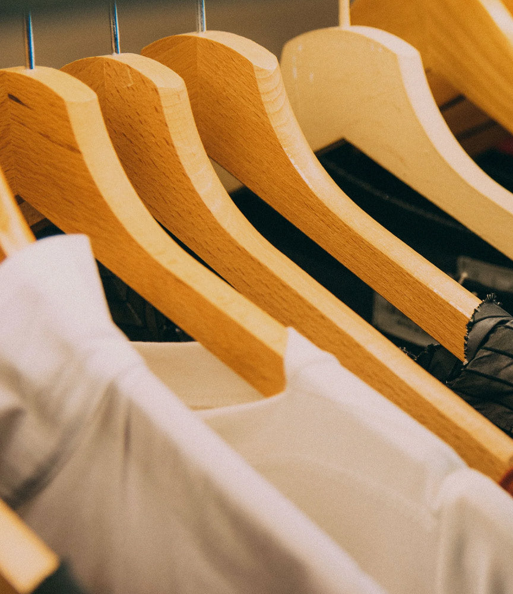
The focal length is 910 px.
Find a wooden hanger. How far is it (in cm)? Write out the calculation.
Position in the image: (227, 232)
Endpoints: (79, 60), (444, 431)
Size in pixels = √((444 - 79)² + (431 - 60)²) = 520 px
Real size ≈ 19.9 cm
Depth = focal length · real size / size in pixels = 910 · 19.9 / 520 = 34.8 cm
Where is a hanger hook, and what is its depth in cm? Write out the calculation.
Position in the image: (28, 40)
Endpoints: (27, 9), (30, 69)
Size in pixels = √((30 - 27)² + (69 - 9)²) = 60 px
Real size ≈ 2.3 cm
Depth = focal length · real size / size in pixels = 910 · 2.3 / 60 = 34.9 cm
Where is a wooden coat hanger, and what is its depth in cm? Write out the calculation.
Position in the image: (298, 176)
Endpoints: (170, 38), (462, 356)
Size in pixels = √((462 - 170)² + (356 - 38)²) = 432 px
Real size ≈ 17.8 cm
Depth = focal length · real size / size in pixels = 910 · 17.8 / 432 = 37.5 cm
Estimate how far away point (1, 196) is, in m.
0.29
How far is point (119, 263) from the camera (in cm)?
32.4
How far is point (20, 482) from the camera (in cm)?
27.2
